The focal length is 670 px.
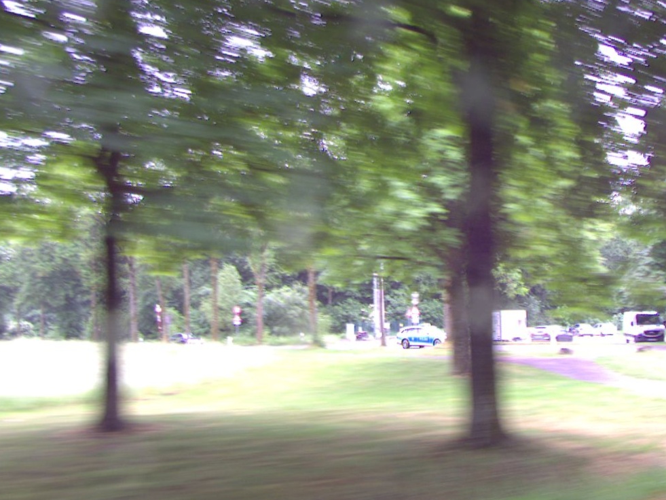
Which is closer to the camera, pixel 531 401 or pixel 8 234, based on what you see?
pixel 531 401

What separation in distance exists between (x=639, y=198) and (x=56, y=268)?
78.0m

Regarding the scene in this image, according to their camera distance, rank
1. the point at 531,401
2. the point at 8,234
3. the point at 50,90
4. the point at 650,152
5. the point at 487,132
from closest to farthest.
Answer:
1. the point at 50,90
2. the point at 487,132
3. the point at 650,152
4. the point at 531,401
5. the point at 8,234

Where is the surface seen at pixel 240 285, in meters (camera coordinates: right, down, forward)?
(-10.21, 3.86, 75.55)

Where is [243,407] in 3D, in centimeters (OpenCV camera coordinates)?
(-178, 306, 1347)

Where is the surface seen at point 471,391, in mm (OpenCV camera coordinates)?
(1676, 1646, 7910)

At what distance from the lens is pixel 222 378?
21782 millimetres

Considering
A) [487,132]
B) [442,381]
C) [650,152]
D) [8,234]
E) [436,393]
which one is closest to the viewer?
[487,132]

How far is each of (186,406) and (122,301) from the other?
14.2ft

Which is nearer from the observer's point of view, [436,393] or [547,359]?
[436,393]

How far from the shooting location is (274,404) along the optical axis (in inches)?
560

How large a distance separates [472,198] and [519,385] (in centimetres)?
936

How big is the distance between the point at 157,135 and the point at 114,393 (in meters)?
5.76

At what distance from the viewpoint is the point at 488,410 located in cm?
785

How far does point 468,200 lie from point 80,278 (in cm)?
7771

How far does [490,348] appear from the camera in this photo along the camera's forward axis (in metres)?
7.95

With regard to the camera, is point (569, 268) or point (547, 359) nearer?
point (569, 268)

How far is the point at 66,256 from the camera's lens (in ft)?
249

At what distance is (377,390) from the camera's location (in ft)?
54.8

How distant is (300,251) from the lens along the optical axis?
1357cm

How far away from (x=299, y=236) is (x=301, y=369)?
12.2m

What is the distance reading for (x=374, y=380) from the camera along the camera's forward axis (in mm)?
19230

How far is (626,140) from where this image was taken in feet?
33.7
